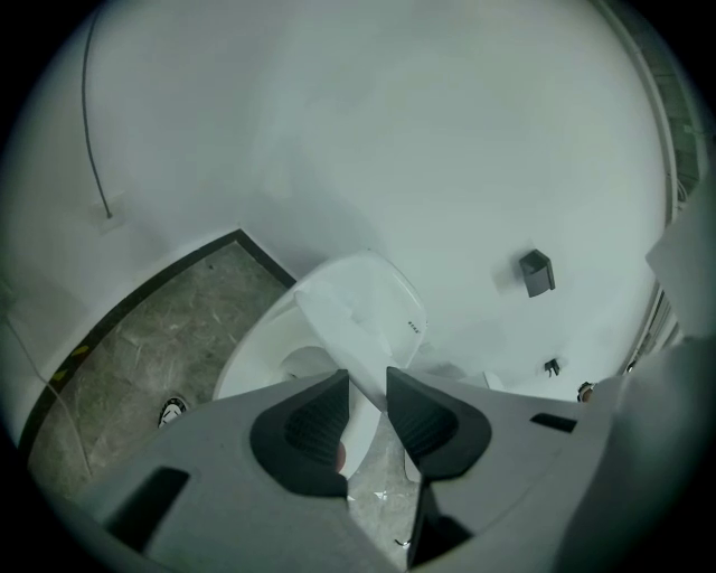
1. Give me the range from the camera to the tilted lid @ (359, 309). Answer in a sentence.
The depth of the tilted lid @ (359, 309) is 496 millimeters.
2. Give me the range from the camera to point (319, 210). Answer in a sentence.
The depth of point (319, 210) is 641 millimeters.
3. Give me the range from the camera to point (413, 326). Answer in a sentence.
The depth of point (413, 326) is 491 millimeters.
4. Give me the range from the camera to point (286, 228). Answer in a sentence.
The depth of point (286, 228) is 709 millimeters.
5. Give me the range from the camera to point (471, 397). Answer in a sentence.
The depth of point (471, 397) is 63 millimeters.
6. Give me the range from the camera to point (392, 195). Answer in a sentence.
The depth of point (392, 195) is 562 millimeters.
